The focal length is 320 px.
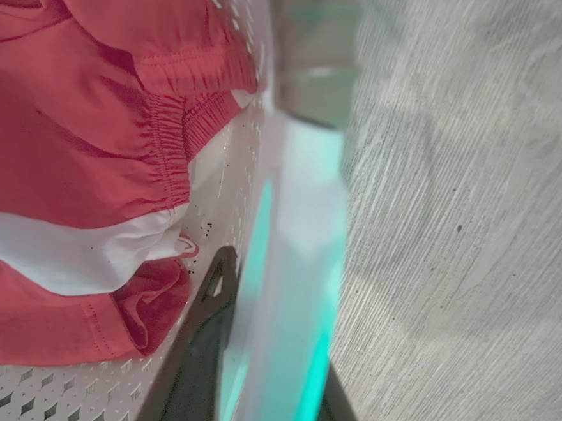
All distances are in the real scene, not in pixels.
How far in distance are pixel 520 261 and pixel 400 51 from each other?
152 millimetres

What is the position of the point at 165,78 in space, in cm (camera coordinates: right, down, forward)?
(-5.1, -5.8, 13.1)

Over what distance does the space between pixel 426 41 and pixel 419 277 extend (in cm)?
14.6

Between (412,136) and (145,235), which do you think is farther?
(412,136)

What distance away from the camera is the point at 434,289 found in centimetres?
22.7

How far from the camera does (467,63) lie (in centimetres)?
17.7

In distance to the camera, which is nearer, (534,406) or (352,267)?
(352,267)

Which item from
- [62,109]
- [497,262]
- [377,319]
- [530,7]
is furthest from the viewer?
[377,319]

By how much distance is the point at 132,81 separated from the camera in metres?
0.14

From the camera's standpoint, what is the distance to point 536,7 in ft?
0.54

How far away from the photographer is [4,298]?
0.489 ft

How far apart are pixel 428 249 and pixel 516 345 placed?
10.1cm

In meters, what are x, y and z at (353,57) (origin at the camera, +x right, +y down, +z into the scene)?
(0.040, -0.087, 0.180)

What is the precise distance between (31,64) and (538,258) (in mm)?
302

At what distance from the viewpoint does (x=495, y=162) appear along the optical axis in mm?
194

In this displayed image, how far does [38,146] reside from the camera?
0.429 feet

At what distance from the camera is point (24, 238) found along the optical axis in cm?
12.0

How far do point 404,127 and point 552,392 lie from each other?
235mm

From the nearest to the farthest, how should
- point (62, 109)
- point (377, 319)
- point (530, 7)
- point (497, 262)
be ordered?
point (62, 109) → point (530, 7) → point (497, 262) → point (377, 319)

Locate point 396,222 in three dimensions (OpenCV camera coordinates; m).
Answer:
(0.073, 0.007, 0.212)

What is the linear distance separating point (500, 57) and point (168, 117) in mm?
176

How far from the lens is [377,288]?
0.23m

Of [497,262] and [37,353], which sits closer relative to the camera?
[37,353]
